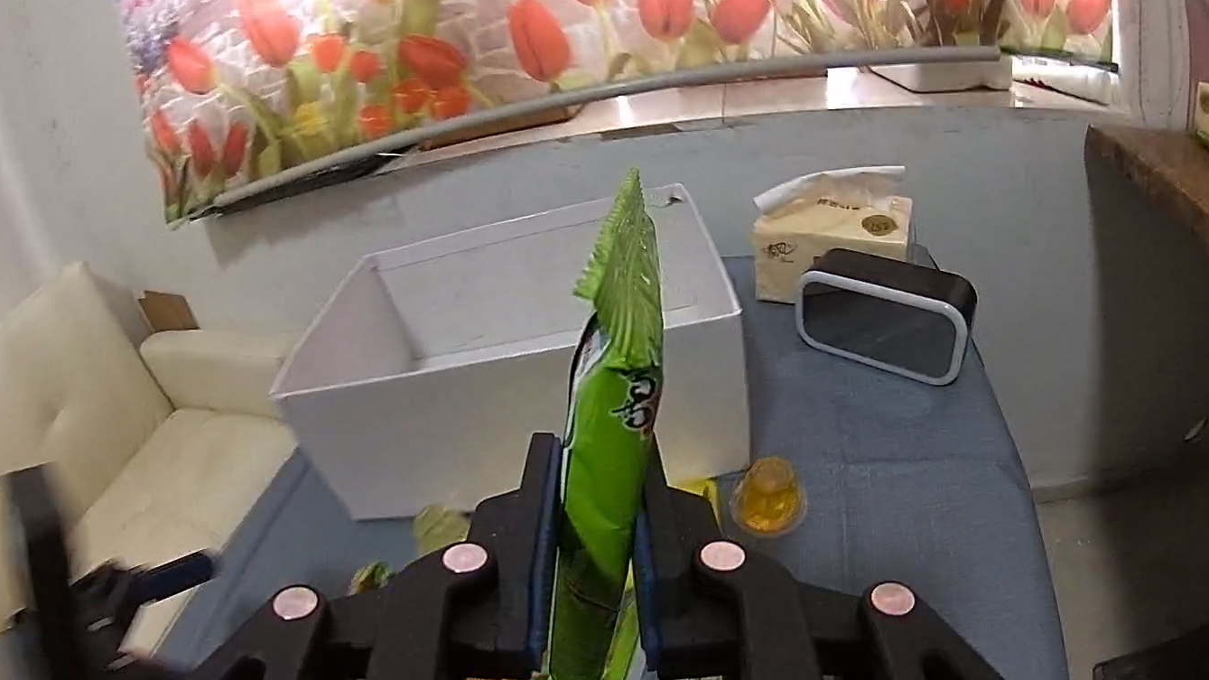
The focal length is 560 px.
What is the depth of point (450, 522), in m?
0.318
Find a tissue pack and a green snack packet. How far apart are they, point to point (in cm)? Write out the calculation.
Tissue pack: pixel (837, 235), depth ≈ 40.7 cm
Green snack packet: pixel (611, 406), depth ≈ 8.5 cm
Offset across the image ≈ 20.8 cm
Depth offset = 40.7 - 8.5 = 32.2 cm
Straight-line distance = √(offset across the image² + depth offset²) = √(20.8² + 32.2²) = 38.3 cm
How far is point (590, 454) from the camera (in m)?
0.087
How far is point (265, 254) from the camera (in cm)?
86.1
